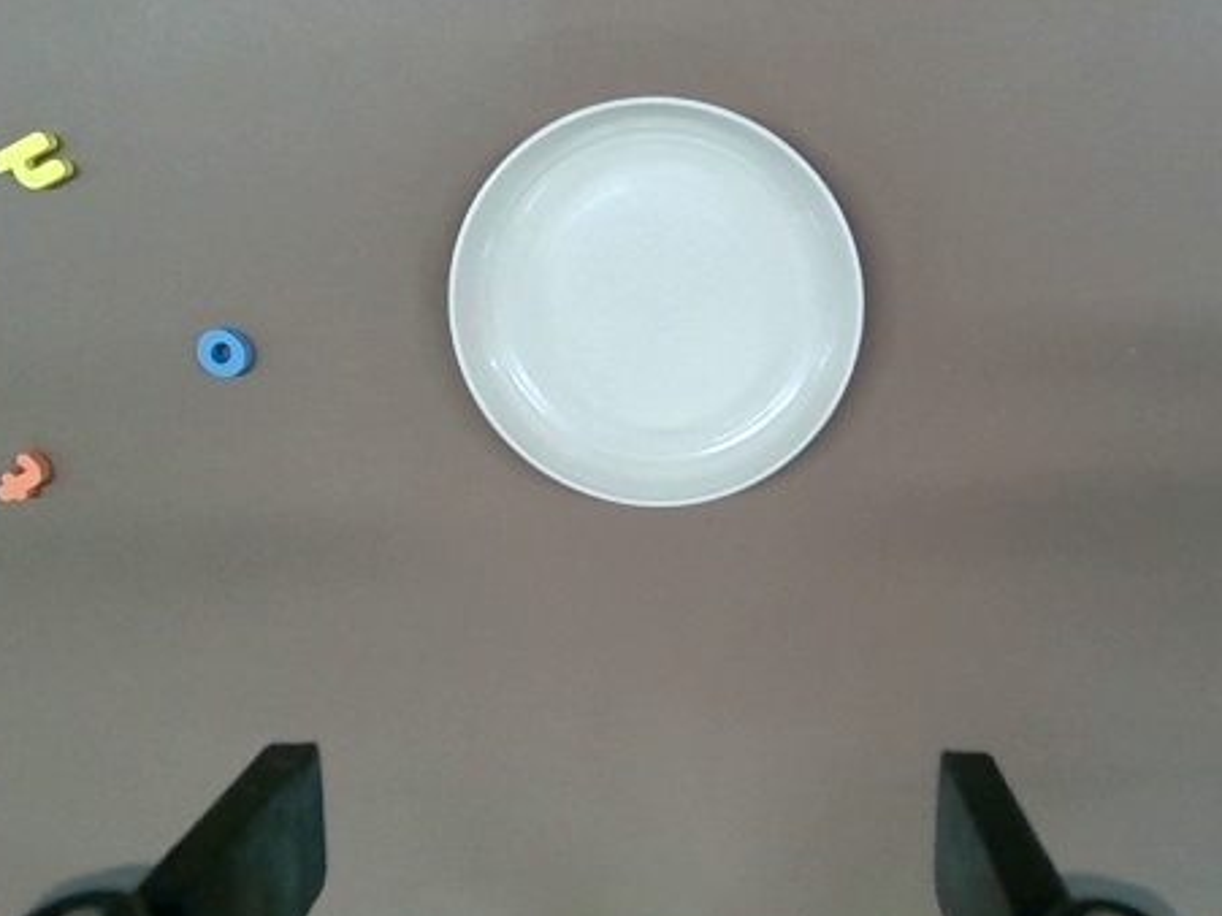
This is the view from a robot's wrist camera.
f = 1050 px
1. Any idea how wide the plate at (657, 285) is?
I'd say 7.8 inches.
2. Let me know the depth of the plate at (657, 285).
Looks like 20.4 inches.
